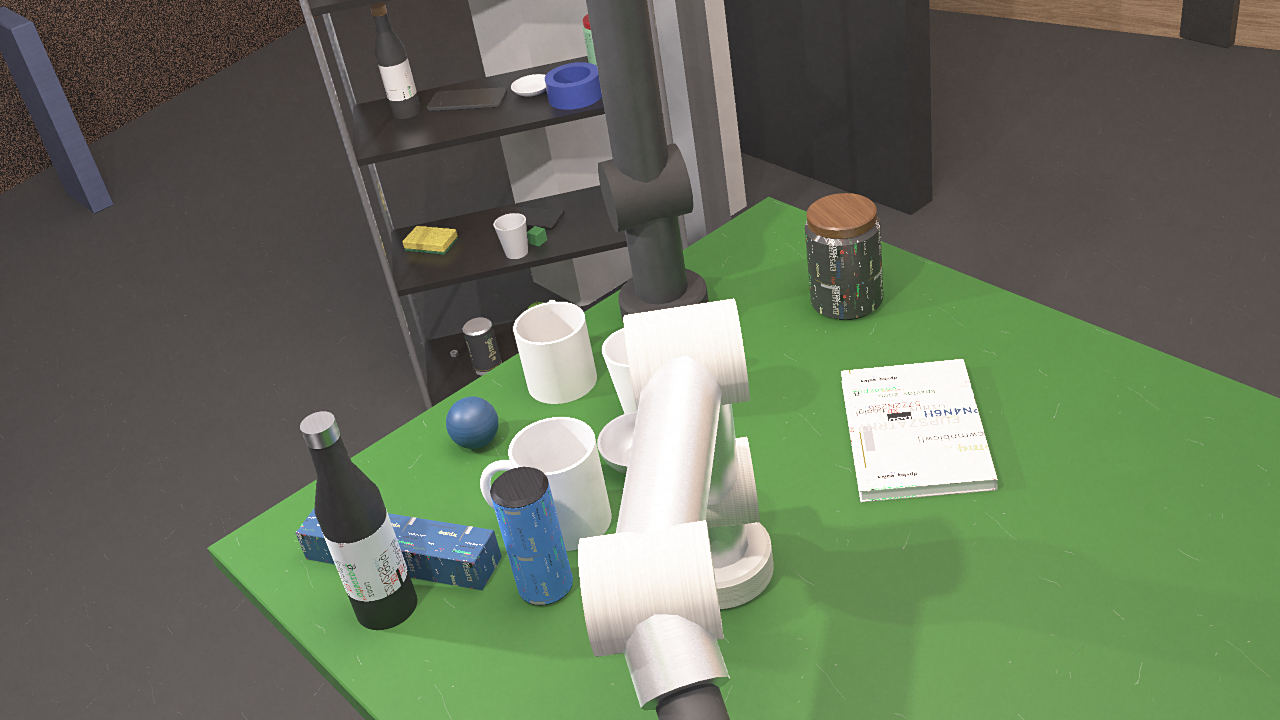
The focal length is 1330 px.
Does the book @ (916, 431) measure wider than 0.064 m across? -> Yes
0.04 m of clearance, enough for the mug @ (557, 360)? -> No
between the jar @ (844, 256) and the bottle @ (357, 530) which is further from camera
Reply in plain English. -> In terms of distance to the camera, between the jar @ (844, 256) and the bottle @ (357, 530) the larger belongs to the jar.
